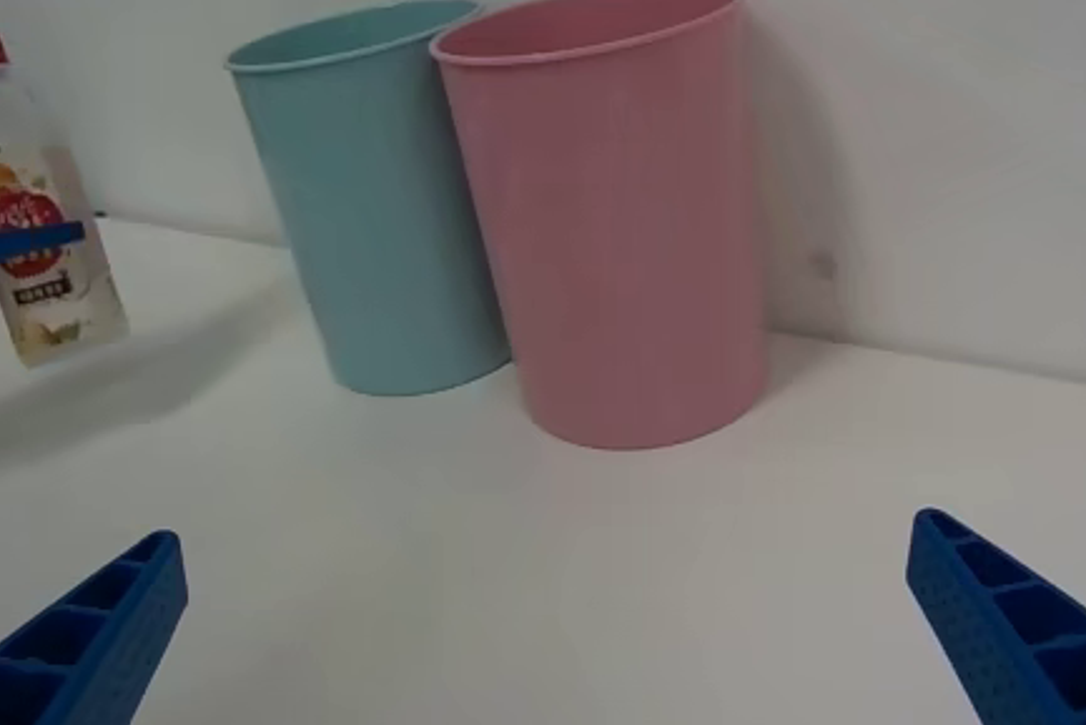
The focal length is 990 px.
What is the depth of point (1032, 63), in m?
0.47
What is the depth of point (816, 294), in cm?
60.5
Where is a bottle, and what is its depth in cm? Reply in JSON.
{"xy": [26, 219], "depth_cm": 63.0}
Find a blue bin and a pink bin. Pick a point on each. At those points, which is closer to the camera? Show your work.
Blue bin: at (374, 186), depth ≈ 57.0 cm
Pink bin: at (608, 199), depth ≈ 47.3 cm
Depths: 47.3 < 57.0
Closer: pink bin
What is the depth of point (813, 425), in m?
0.53
